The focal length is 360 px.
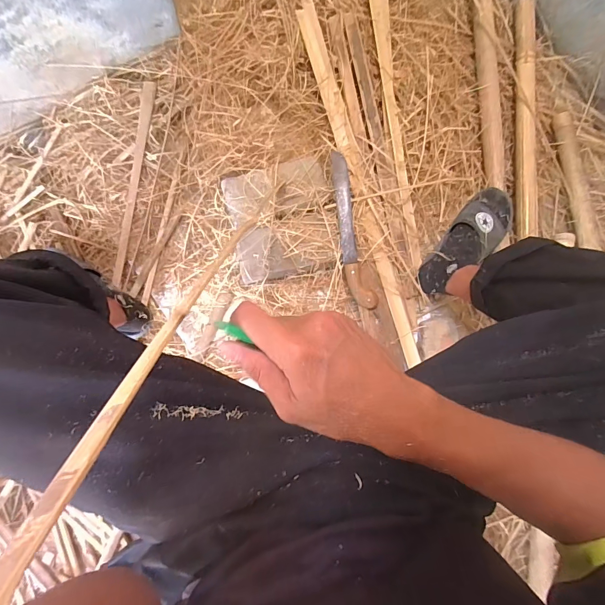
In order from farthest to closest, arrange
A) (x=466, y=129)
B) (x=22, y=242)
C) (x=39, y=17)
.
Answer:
(x=466, y=129) > (x=22, y=242) > (x=39, y=17)

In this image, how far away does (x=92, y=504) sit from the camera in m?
0.308

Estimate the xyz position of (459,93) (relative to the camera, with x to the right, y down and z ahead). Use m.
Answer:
(0.358, -0.474, 0.821)

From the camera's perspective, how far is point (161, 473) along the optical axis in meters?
0.323

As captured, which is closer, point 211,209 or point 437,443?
point 437,443

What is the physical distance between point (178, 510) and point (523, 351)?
38.6 cm

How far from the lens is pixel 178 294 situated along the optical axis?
748mm

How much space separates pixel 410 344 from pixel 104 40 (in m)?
0.840

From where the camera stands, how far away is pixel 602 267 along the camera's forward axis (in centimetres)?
42.1

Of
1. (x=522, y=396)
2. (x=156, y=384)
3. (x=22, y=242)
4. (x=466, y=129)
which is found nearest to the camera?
(x=156, y=384)

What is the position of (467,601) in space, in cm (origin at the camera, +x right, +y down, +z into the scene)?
(10.9, 19.7, 23.8)

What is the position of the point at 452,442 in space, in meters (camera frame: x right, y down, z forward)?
(0.098, 0.091, 0.235)

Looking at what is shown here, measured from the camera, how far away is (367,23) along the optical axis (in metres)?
0.803

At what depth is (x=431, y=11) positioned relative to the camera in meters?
0.852

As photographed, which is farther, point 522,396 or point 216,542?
point 522,396

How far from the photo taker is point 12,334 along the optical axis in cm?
26.8

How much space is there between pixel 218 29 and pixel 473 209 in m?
0.688

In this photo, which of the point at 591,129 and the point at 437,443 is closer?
the point at 437,443

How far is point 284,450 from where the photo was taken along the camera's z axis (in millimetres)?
366

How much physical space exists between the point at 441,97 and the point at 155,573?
971 mm

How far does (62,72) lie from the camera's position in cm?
68.7

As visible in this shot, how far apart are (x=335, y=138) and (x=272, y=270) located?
1.042 ft

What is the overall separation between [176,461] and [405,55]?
0.932 meters
